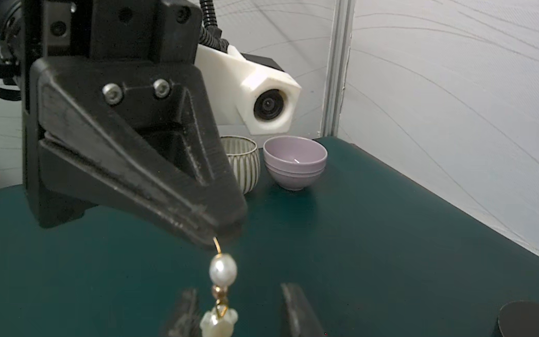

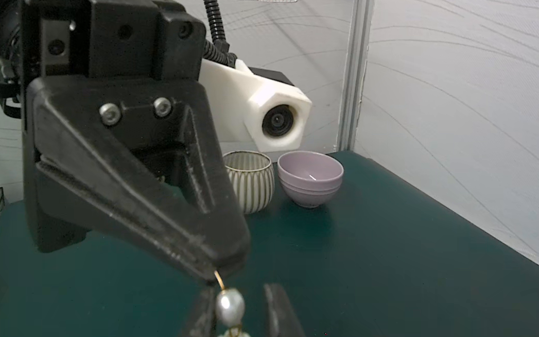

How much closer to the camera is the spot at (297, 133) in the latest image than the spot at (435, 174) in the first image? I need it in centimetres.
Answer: 49 cm
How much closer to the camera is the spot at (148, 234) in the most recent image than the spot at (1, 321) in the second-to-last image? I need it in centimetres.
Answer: 24 cm
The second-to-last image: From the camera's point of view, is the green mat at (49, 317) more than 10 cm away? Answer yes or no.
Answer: yes
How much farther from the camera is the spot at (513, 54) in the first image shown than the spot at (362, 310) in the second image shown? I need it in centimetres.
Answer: 7 cm
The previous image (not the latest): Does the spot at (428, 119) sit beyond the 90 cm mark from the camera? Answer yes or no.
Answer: no
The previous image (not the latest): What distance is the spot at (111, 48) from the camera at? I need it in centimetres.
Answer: 13 cm
